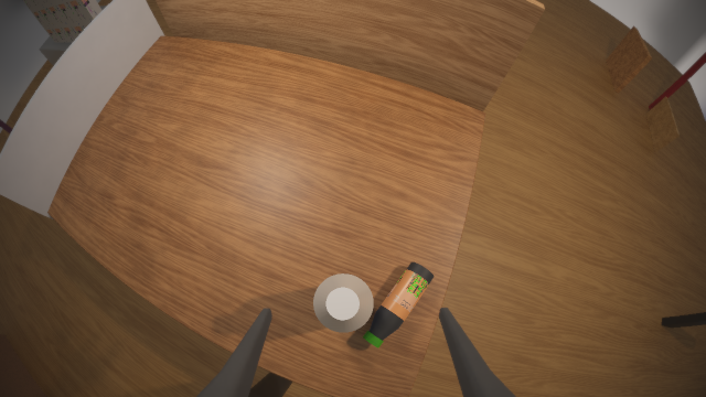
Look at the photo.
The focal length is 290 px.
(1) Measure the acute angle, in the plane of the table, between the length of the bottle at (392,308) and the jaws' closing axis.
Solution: ~53 degrees
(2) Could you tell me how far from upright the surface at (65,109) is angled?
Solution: ~0 degrees
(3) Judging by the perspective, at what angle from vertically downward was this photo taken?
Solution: ~20 degrees
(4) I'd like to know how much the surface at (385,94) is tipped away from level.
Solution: ~0 degrees
